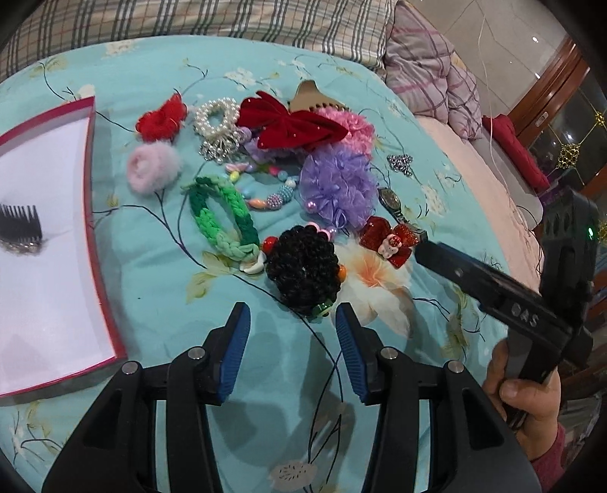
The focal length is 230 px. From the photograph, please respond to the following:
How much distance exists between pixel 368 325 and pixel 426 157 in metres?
0.350

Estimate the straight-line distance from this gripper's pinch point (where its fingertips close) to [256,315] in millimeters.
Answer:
30

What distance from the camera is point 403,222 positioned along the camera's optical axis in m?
0.247

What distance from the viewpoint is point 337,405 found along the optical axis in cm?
12.5

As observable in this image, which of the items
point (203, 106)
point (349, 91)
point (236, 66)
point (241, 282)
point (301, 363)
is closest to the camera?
point (301, 363)

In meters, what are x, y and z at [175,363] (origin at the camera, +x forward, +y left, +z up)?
(0.069, 0.042, -0.041)

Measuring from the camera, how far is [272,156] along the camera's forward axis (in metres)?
0.195

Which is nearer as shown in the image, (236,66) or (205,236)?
(205,236)

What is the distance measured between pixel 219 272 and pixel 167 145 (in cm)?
11.5

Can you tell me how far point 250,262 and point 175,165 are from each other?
102mm

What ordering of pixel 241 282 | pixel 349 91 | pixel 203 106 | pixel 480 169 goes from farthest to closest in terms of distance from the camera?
pixel 480 169, pixel 349 91, pixel 203 106, pixel 241 282

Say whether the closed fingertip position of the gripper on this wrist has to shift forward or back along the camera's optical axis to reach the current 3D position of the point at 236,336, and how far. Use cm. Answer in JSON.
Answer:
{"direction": "back", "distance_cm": 3.7}

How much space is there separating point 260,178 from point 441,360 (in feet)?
0.762

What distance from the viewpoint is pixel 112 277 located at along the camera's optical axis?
0.132 meters

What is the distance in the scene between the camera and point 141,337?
4.77 inches

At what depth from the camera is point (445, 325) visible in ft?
0.582

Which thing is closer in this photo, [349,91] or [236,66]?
[236,66]

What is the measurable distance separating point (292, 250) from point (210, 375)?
101 mm

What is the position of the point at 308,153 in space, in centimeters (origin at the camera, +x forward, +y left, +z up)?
(18.8, -1.4, 8.1)

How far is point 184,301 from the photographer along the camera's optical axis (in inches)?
5.54

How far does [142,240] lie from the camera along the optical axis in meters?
0.150

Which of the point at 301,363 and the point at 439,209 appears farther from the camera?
the point at 439,209

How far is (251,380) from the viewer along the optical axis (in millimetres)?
124

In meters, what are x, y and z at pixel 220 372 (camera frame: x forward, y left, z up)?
(0.070, 0.025, -0.043)

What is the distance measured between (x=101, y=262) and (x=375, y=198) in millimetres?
237

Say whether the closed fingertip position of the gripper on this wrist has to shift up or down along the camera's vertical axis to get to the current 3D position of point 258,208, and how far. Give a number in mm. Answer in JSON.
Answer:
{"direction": "up", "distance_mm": 67}

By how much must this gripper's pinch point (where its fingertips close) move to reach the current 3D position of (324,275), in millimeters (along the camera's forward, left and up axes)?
(22, -22, 17)
